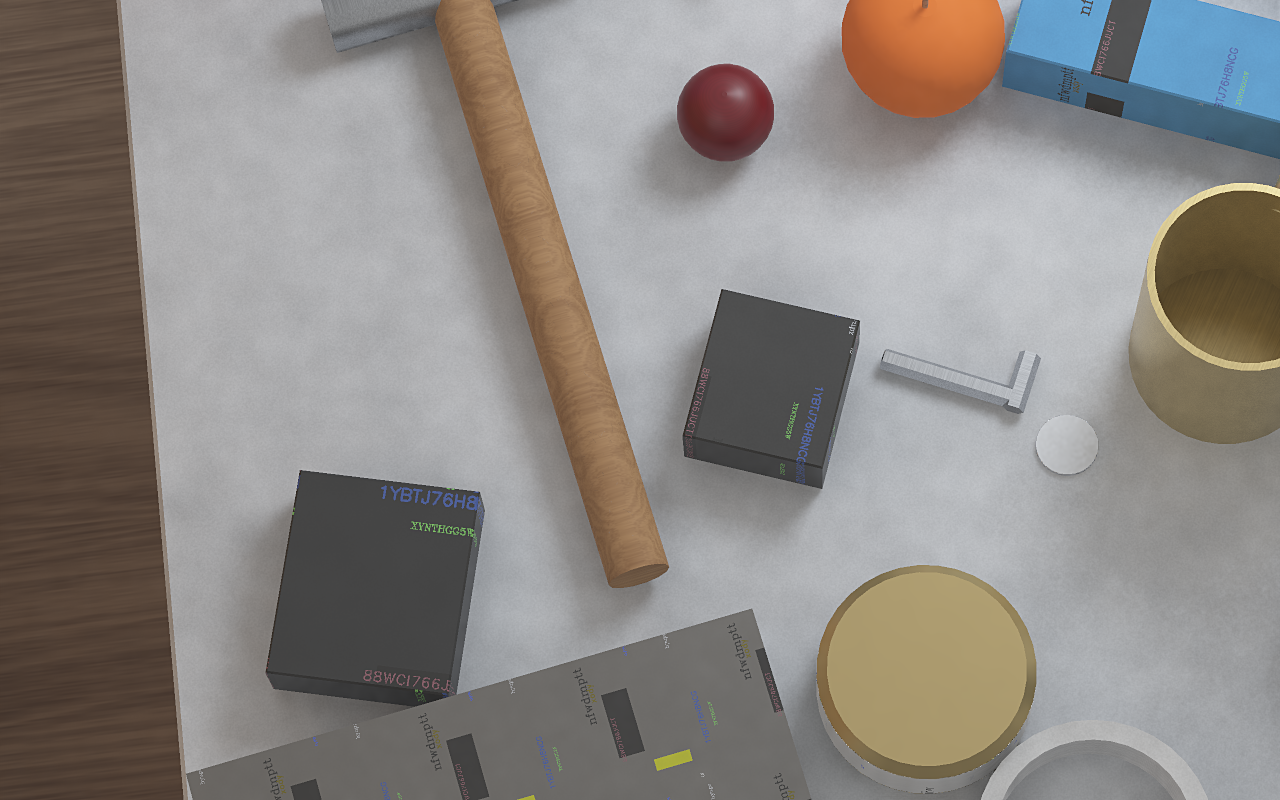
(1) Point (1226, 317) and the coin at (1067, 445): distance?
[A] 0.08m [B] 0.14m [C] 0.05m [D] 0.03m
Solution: A
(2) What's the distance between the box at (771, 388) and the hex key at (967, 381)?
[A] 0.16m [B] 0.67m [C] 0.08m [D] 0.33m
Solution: C
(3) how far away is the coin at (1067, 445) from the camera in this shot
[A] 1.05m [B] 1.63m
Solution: B
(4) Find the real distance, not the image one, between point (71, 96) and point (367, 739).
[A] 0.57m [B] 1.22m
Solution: B
